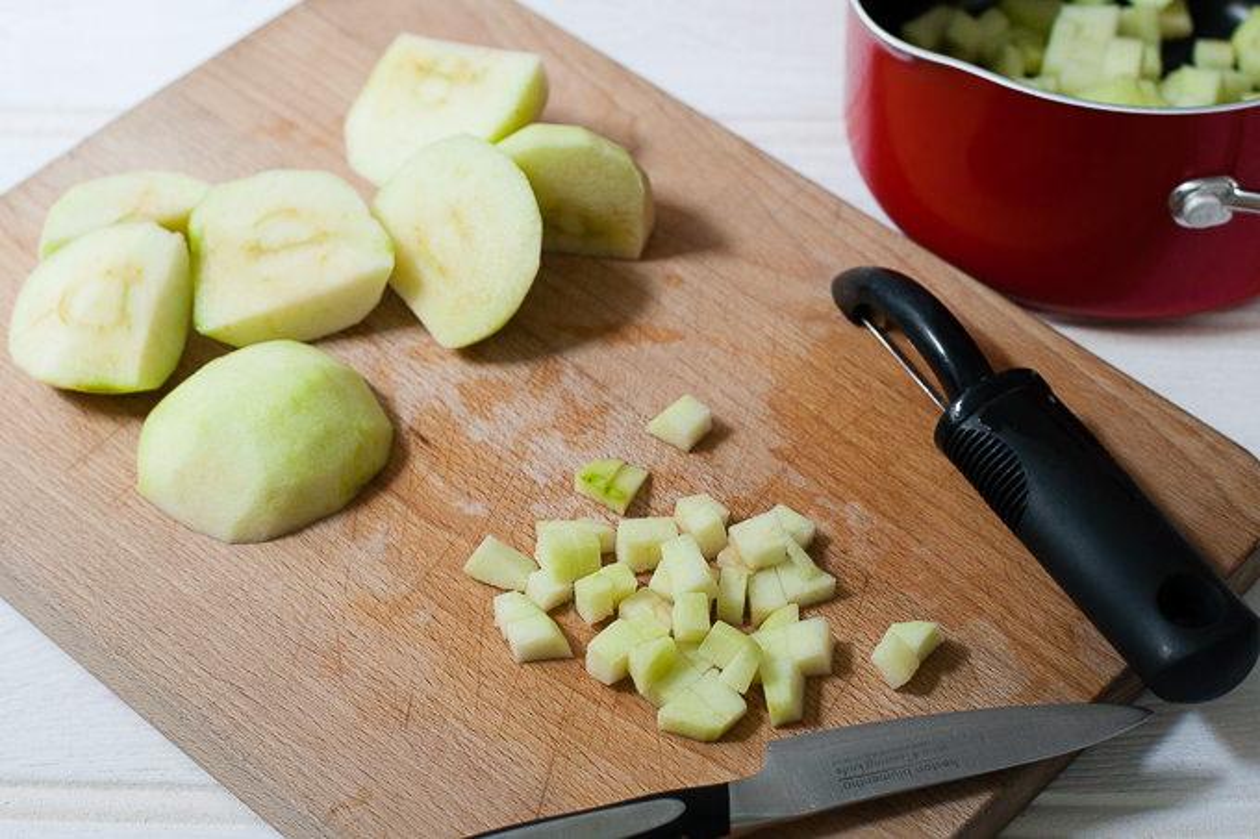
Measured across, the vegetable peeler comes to 34 mm.
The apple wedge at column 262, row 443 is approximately 76 mm in width.
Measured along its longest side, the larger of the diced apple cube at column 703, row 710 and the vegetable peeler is the vegetable peeler.
